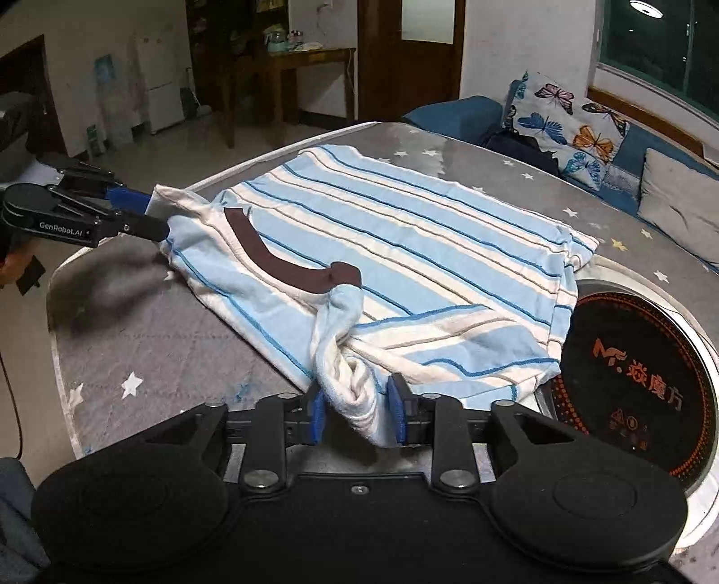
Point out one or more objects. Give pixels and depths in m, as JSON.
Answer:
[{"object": "round black induction plate", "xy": [638, 373], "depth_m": 0.205}, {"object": "shirt", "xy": [405, 234], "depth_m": 0.312}]

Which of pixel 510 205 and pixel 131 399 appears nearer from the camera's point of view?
pixel 131 399

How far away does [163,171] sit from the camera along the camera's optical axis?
7.422 ft

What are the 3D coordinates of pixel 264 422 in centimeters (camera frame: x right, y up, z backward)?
(-2.5, -3.2, -8.2)

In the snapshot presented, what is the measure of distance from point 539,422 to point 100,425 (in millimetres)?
252

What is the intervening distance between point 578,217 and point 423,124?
1.020 m

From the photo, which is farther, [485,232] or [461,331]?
[485,232]

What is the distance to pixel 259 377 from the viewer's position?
0.206 meters

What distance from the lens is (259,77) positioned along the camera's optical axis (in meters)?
2.894

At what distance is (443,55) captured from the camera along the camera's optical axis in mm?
1818

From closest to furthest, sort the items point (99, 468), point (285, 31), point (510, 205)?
point (99, 468) → point (510, 205) → point (285, 31)

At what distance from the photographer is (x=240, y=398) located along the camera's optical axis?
0.194 metres

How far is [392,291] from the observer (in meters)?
0.255

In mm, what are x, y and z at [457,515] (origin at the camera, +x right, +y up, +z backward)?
(17, -37, -48)

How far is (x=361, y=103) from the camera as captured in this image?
7.553ft

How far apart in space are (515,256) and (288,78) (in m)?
3.119

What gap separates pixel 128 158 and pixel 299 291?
378.0 cm

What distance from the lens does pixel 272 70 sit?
1.667 meters
